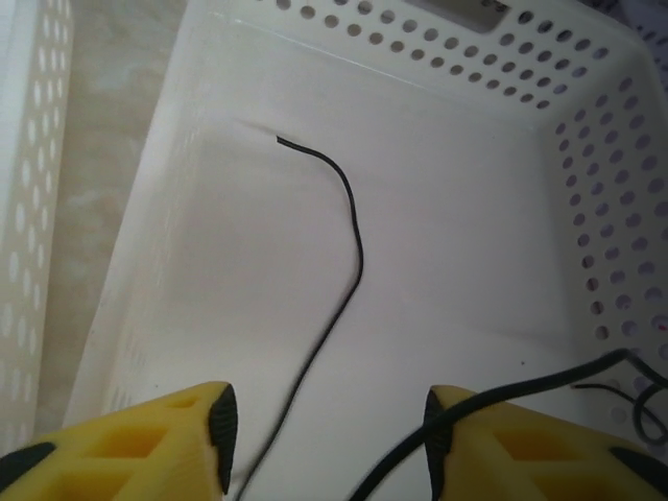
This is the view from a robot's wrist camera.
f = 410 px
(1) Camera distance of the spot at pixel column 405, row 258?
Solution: It's about 8.9 inches away.
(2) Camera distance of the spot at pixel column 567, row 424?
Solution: That's 2.8 inches.
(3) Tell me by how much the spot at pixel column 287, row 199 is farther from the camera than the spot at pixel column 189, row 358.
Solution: It's 1.7 inches farther away.
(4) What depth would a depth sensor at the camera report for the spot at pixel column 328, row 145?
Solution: 9.2 inches from the camera.
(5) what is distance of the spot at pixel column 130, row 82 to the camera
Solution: It's 8.0 inches away.
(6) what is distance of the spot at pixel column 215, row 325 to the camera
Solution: The camera is 7.0 inches from the spot at pixel column 215, row 325.
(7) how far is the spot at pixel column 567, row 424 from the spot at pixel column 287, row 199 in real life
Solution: It's about 6.4 inches.
